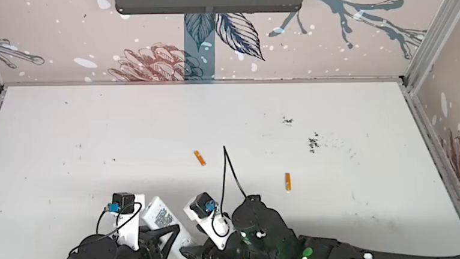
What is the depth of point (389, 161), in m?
1.07
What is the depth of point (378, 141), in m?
1.11
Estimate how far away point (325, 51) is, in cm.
122.8
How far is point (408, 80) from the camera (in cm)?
126.1
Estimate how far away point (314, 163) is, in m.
1.08
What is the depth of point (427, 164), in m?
1.07
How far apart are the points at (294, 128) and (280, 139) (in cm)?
6.1
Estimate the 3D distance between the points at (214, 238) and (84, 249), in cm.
21.4
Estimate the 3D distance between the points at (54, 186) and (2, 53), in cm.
44.0
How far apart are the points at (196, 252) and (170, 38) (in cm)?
64.5
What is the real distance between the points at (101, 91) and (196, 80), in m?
0.28
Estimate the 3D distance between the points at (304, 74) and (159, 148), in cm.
50.2
